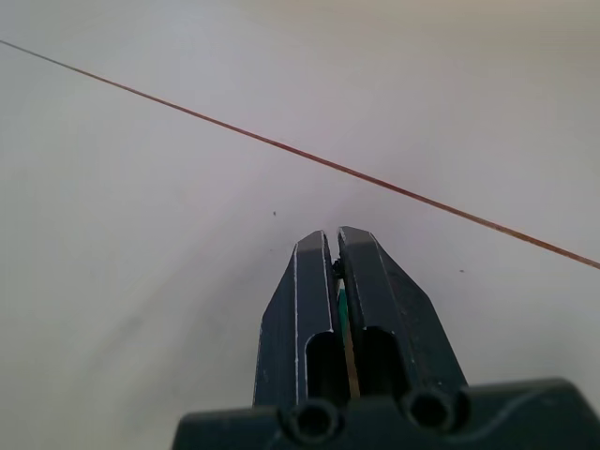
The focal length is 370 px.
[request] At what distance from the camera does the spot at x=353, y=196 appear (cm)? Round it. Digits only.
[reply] 15
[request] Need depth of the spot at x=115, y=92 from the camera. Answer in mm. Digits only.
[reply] 198
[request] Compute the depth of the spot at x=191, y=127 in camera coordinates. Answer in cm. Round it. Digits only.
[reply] 18
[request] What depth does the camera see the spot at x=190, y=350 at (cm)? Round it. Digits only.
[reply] 11
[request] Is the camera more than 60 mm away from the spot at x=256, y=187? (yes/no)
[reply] yes
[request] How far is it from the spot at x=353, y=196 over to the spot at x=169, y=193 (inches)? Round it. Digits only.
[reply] 3
